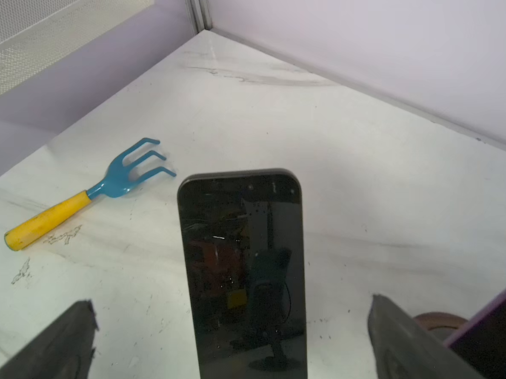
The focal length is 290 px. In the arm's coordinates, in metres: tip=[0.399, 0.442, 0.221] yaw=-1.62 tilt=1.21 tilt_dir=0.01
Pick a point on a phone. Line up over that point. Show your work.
Phone: at (241, 209)
Spot straight below the gripper: (258, 374)
Offset right in the image ~ 0.002 m
Offset up in the image ~ 0.061 m
Image right, in the arm's axes = (cos(yaw), sin(yaw)) = (cos(-1.62), sin(-1.62)) = (-0.049, -0.999)
Image up, in the arm's axes = (-sin(yaw), cos(yaw)) = (0.999, -0.049)
Move = offset right * image right + offset up * image up = 0.002 * (-0.049, -0.999) + 0.061 * (0.999, -0.049) = (0.061, -0.005) m
Goal = tip + move = (0.399, 0.442) + (0.061, -0.005) = (0.460, 0.437) m
Distance to move = sqrt(0.061**2 + (-0.005)**2) = 0.061 m
Lined up already (within 0.02 m)? 0.061 >= 0.02, so no
